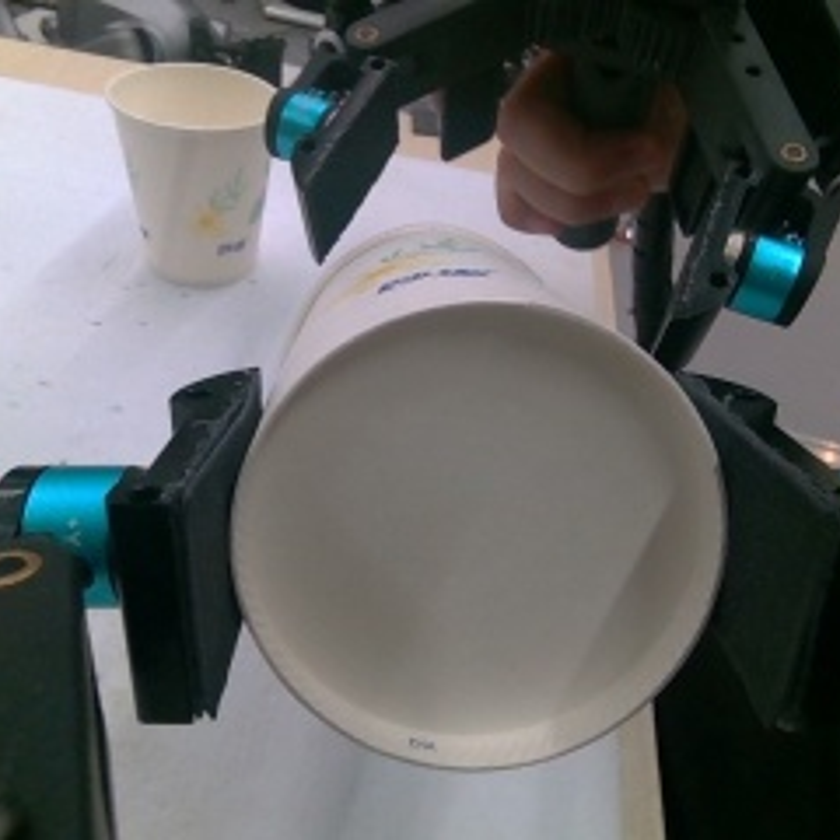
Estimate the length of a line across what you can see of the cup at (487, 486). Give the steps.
Real size ≈ 5.4 cm
Endpoints: (317, 713), (607, 327)
Size in the image = √((607 - 317)² + (713 - 327)²) = 483 px
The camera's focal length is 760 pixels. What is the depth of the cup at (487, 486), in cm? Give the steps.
Distance from the camera = focal length · real size / size in the image = 760 · 5.4 / 483 = 8.5 cm
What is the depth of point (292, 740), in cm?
21.1
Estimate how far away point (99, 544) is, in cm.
8.1
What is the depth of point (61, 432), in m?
0.281
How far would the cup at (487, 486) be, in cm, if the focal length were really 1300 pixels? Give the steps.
Distance from the camera = focal length · real size / size in the image = 1300 · 5.4 / 483 = 14.5 cm
